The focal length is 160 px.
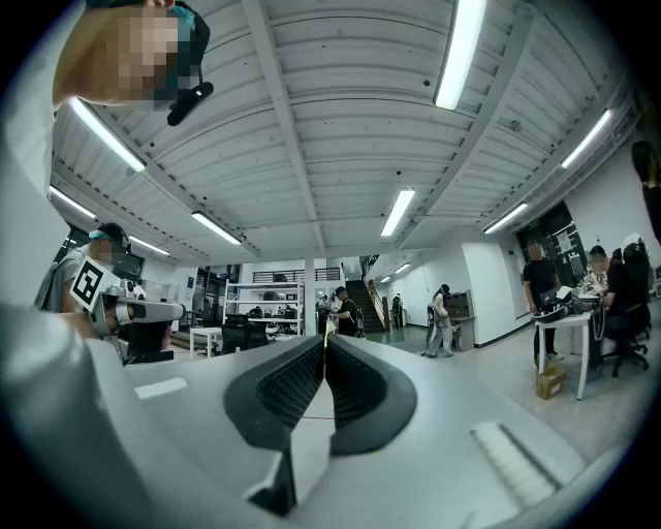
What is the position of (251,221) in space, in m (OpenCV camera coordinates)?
(-1.513, -0.771, 2.817)

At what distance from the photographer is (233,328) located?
6.783ft

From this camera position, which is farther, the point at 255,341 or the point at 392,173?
the point at 255,341

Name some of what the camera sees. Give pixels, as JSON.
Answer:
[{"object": "spoon", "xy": [327, 329]}]

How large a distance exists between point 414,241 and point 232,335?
4596mm

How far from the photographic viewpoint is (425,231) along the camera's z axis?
11.522 feet

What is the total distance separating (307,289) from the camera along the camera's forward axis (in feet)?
13.035

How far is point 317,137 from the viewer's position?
56.96 inches

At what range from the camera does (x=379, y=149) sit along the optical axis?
1585mm

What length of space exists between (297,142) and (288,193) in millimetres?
941

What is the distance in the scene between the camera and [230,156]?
149.5cm

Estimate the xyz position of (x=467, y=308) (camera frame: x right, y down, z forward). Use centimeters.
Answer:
(304.5, 104.4, 269.7)

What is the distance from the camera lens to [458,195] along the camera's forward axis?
2.258 metres

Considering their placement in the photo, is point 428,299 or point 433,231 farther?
point 428,299

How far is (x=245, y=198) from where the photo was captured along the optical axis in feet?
7.320

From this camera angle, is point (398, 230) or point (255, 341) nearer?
point (255, 341)

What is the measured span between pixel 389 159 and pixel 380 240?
2.400 m

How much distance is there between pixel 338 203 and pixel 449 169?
5.862 ft
